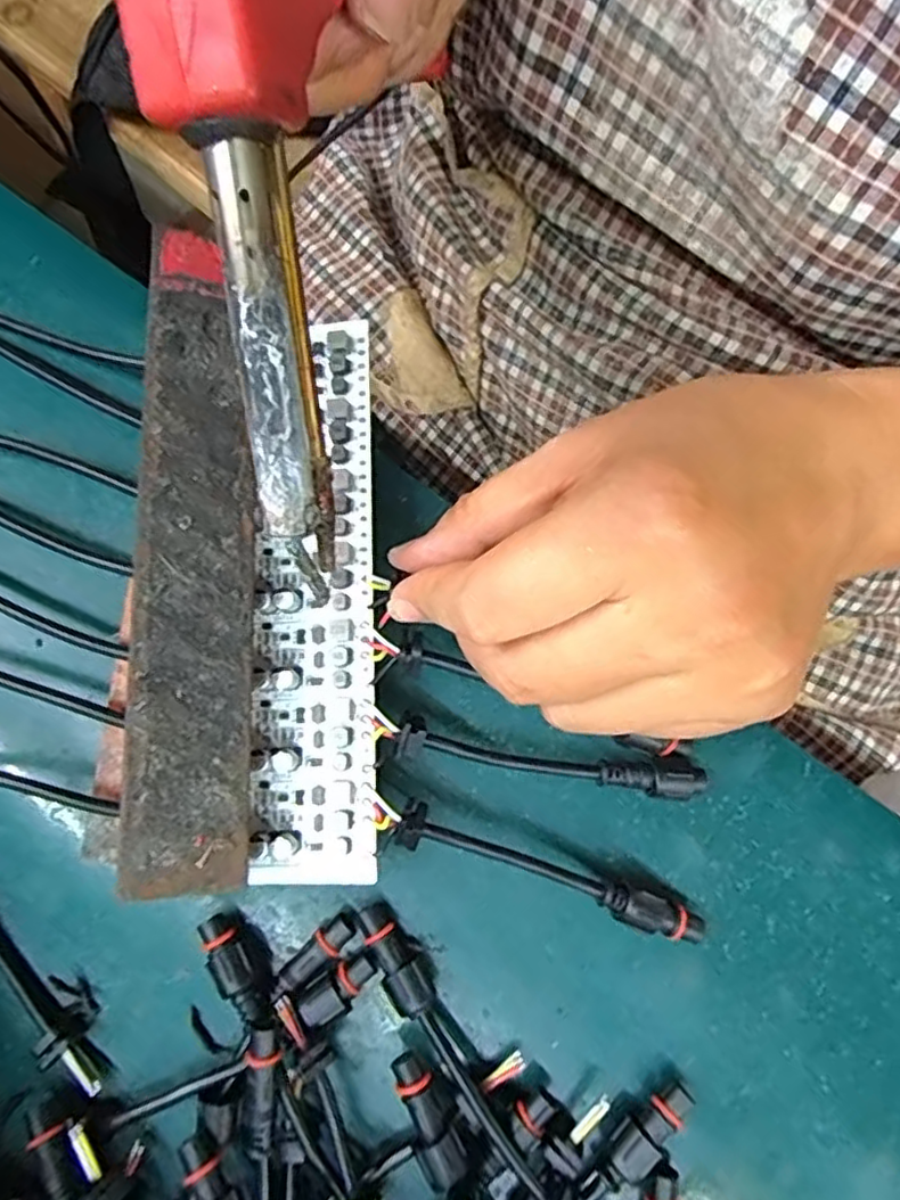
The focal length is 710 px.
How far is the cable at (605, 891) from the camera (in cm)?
21.0
